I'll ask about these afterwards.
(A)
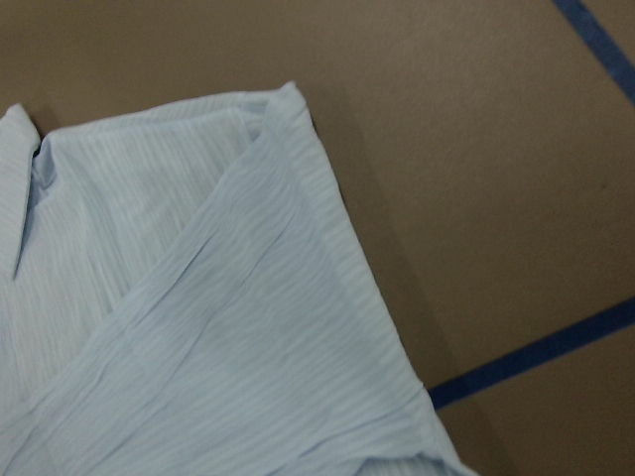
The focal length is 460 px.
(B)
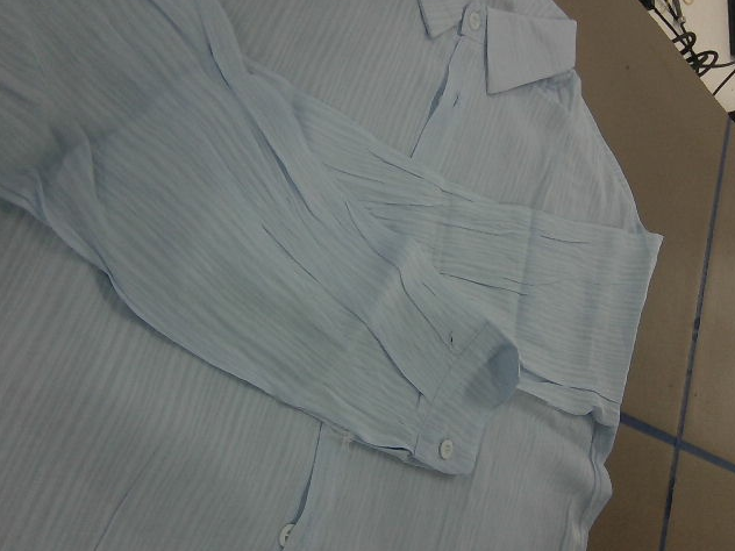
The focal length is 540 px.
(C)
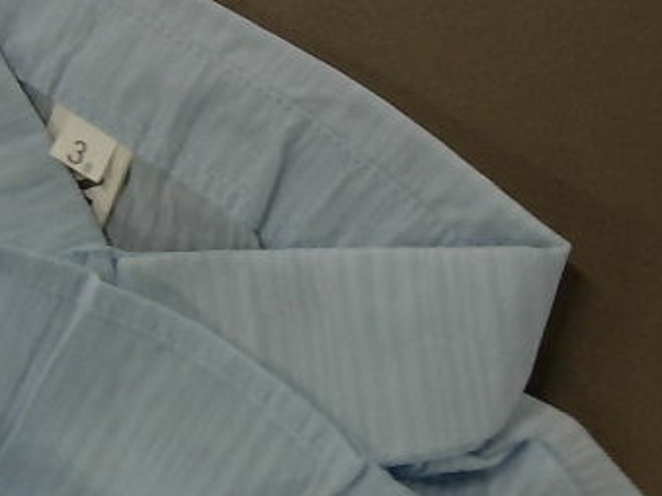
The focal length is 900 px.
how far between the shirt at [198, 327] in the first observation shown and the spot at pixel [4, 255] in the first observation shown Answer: The distance is about 6.8 inches.
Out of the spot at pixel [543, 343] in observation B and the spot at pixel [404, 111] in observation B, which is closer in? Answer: That's the spot at pixel [404, 111] in observation B.
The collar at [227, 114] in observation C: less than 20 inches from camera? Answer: Yes.
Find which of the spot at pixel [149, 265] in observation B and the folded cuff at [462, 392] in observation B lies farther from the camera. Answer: The folded cuff at [462, 392] in observation B is the farther one.
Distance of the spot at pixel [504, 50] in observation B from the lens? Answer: It's roughly 16.6 inches from the lens.
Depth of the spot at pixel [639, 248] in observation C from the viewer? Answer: Maybe 7.9 inches.
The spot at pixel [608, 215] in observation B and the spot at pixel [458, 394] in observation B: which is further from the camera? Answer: My answer is the spot at pixel [608, 215] in observation B.
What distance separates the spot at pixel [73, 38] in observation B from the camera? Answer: It's roughly 9.8 inches from the lens.
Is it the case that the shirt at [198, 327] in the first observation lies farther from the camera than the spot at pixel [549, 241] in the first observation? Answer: Yes.
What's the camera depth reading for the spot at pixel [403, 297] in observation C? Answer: It's roughly 8.2 inches from the lens.
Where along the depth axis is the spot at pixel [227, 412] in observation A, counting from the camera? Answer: About 9.8 inches from the camera.
